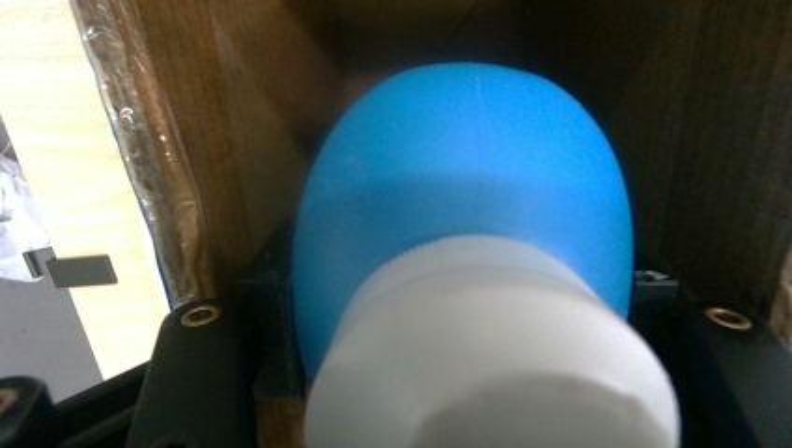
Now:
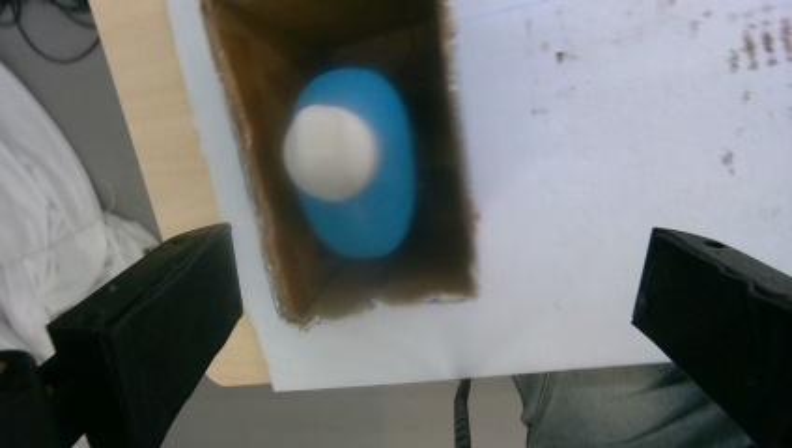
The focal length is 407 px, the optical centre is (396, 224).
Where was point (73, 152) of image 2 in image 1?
out of view
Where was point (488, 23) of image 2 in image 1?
out of view
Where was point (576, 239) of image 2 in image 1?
hidden
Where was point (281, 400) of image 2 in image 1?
hidden
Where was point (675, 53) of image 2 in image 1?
out of view
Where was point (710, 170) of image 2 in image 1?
out of view
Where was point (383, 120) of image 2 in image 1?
moved
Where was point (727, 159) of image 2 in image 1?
out of view
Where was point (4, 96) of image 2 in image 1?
out of view
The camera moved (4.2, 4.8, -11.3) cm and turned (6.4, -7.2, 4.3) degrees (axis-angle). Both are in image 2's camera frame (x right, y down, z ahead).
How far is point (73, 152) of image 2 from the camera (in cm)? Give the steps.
In image 1: out of view, so can't triangulate
Estimated depth ≈ 112.6 cm
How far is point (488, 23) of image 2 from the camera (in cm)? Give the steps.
In image 1: out of view, so can't triangulate
Estimated depth ≈ 30.0 cm
